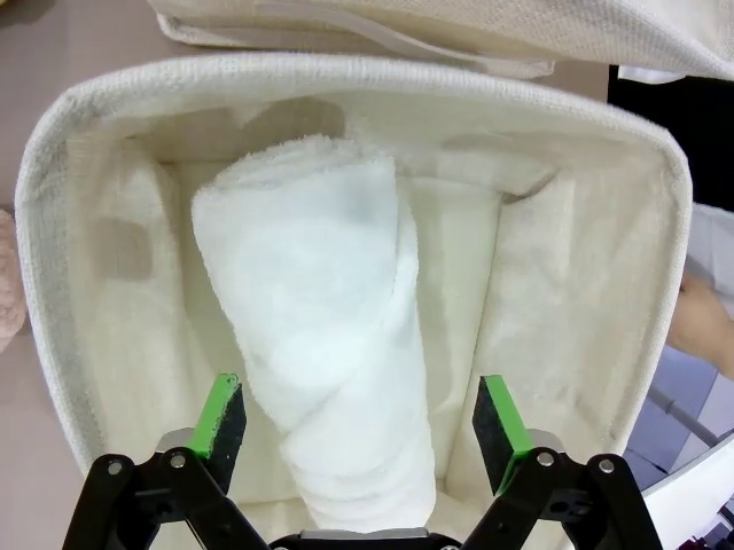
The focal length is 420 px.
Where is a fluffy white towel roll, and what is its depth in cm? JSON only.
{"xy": [327, 345], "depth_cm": 14.2}
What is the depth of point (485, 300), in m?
0.253
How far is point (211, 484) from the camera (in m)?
0.086
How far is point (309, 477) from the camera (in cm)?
16.4
